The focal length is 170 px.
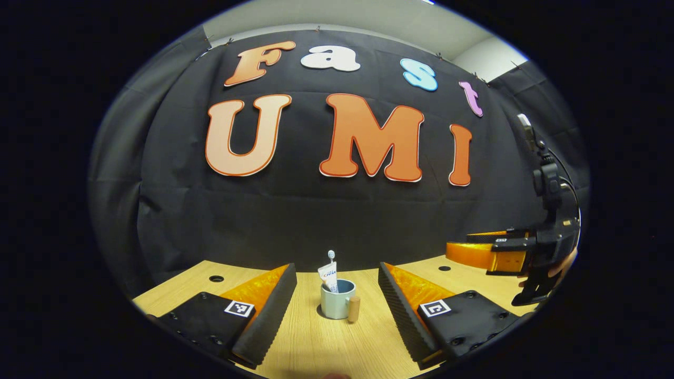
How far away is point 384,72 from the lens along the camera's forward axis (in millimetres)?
491

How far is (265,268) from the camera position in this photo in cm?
52.4

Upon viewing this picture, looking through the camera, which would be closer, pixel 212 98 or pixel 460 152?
pixel 212 98

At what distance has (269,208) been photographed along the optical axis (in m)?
0.498

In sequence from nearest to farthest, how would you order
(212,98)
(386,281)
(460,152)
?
1. (386,281)
2. (212,98)
3. (460,152)

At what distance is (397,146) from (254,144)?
462 millimetres

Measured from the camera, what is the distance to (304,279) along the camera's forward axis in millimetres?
519

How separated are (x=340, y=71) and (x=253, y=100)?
34.1 cm

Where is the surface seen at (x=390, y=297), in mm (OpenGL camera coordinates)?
(40, -87, -97)

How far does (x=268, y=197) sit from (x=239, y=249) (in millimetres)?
254

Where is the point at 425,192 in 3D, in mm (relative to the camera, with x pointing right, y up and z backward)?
(330, 5, -563)

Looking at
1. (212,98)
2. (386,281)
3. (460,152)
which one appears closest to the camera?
(386,281)

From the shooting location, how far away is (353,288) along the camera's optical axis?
0.338 meters

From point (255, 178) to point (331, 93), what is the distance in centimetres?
40.3

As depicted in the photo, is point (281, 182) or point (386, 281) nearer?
point (386, 281)

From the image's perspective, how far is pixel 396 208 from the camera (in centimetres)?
55.6

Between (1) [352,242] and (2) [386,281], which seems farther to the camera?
(1) [352,242]

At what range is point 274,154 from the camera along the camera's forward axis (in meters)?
0.471

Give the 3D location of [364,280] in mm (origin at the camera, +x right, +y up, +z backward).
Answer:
(100, -353, -521)

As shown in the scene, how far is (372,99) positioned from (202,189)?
2.265ft

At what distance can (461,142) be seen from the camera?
1.835ft

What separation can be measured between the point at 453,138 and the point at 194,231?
114.3 centimetres

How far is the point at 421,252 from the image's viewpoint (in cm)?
59.4
